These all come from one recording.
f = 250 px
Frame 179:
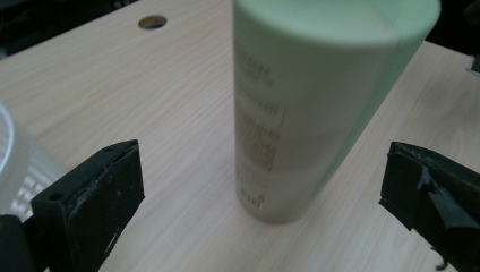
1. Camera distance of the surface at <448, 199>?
6.5 centimetres
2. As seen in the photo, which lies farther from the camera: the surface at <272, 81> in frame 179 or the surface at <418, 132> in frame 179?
the surface at <418, 132> in frame 179
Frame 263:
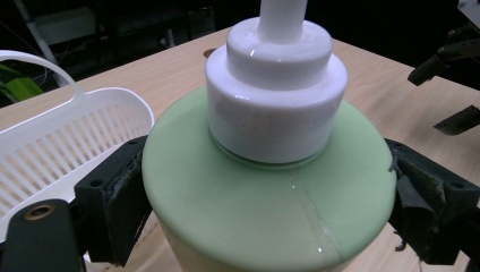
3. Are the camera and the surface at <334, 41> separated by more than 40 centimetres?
yep
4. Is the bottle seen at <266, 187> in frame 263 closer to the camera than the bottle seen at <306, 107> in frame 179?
yep
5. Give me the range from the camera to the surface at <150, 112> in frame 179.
29.9 centimetres
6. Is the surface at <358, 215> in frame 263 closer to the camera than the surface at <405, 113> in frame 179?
yep
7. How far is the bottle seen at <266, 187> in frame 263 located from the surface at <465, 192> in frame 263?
4.9 centimetres
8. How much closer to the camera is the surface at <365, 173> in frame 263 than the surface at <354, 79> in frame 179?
2.7 centimetres
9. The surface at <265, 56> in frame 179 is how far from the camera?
9.8 centimetres
